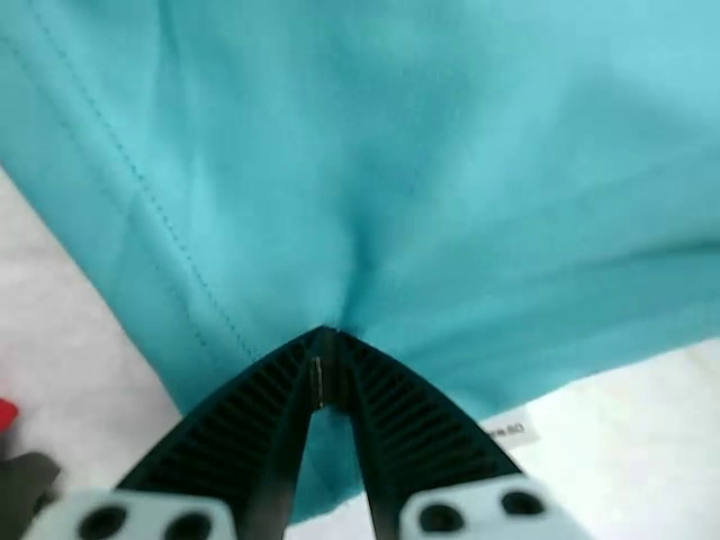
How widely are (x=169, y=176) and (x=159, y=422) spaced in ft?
0.205

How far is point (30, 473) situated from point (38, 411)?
0.057 ft

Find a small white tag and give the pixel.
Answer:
[503,428]

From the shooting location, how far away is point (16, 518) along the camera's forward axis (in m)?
0.119

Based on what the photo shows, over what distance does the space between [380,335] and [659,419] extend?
7.5 cm

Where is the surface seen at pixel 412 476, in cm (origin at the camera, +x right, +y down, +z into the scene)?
(0.8, 3.3, 8.0)

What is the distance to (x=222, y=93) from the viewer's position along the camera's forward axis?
0.115m

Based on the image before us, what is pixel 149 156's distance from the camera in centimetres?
11.5

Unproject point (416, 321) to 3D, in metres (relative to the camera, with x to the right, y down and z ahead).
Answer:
(0.015, 0.014, 0.131)

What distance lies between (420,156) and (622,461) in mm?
95

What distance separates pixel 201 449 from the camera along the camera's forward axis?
0.284 ft

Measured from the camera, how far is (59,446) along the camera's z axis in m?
0.129

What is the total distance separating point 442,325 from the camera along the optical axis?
5.19 inches

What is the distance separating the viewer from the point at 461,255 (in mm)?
130

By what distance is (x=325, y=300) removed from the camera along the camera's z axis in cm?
12.8
